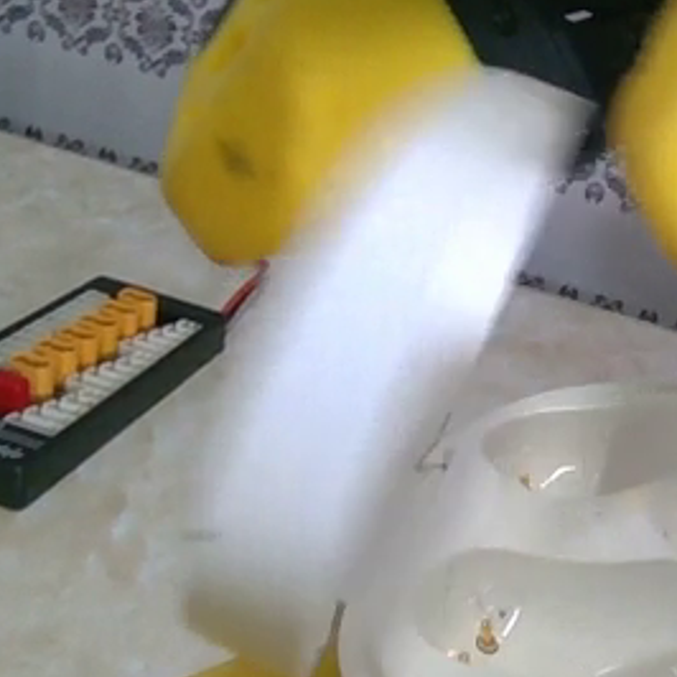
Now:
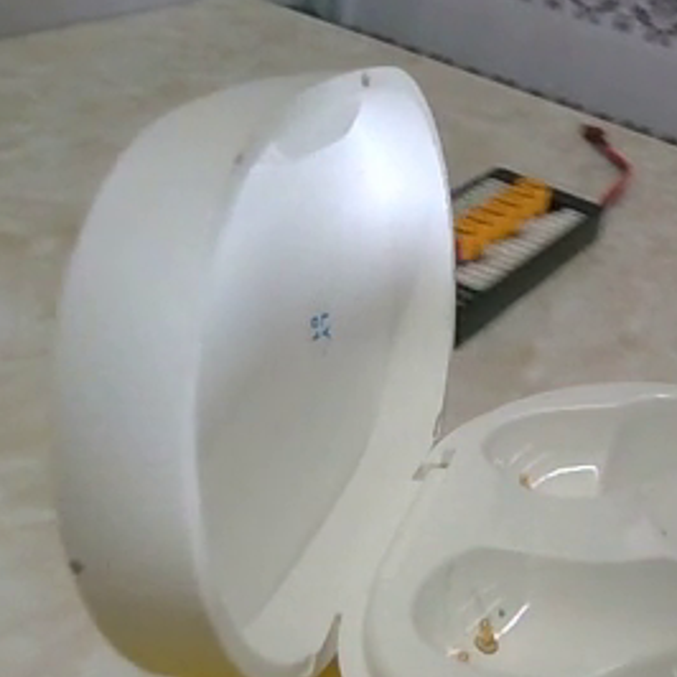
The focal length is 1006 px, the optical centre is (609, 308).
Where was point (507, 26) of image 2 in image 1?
[143, 104]
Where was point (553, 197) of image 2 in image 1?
[163, 307]
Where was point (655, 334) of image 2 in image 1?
hidden
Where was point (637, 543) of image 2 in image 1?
moved
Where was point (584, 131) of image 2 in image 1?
hidden
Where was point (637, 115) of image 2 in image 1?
hidden
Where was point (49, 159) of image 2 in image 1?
out of view
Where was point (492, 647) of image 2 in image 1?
moved
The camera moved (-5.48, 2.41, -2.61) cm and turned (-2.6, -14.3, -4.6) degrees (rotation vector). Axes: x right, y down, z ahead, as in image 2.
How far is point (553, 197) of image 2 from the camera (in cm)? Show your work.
Match in image 1: (163, 307)
Lens distortion: small
With the camera's turn undone = (163, 307) rotated by (2.6, 14.3, 4.6) degrees = (441, 239)
Parallax in x = 441 − 553 = -112 px
Pixels from centre = 441 − 609 = -168 px
Depth = (focal length × move right − pixels from centre × move ahead) ÷ parallax = (1006 × (-5.48) − (-168) × (-2.61)) ÷ (-112) = (-5512.88 − 438.48) ÷ (-112) = -5951.36 ÷ (-112) = 53.1 cm
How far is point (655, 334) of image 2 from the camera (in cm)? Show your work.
Match in image 1: hidden, so can't triangulate
Depth by eye ≈ 46.6 cm
